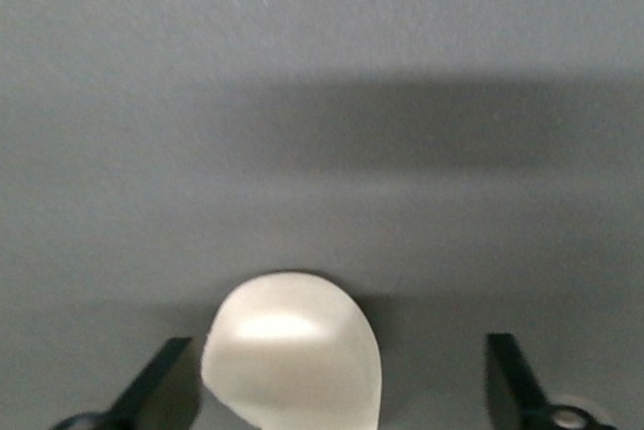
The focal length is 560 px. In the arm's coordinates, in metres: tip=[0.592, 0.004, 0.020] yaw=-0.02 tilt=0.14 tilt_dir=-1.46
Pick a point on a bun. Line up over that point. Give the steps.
Bun: at (295, 378)
Going straight down, the gripper lands at: (344, 377)
Error right in the image ≈ -0.013 m
Error up in the image ≈ 0.006 m
Image right, in the arm's axes = (cos(yaw), sin(yaw)) = (cos(-0.02), sin(-0.02)) = (1.000, -0.020)
Image up, in the arm's axes = (-sin(yaw), cos(yaw)) = (0.020, 1.000)
Move = error right * image right + error up * image up = -0.013 * (1.000, -0.020) + 0.006 * (0.020, 1.000) = (-0.013, 0.006) m
Goal = tip + move = (0.592, 0.004) + (-0.013, 0.006) = (0.579, 0.010) m
Length of the move = sqrt((-0.013)^2 + 0.006^2) = 0.014 m
Already lined up (within 0.02 m)? 0.014 < 0.02, so yes
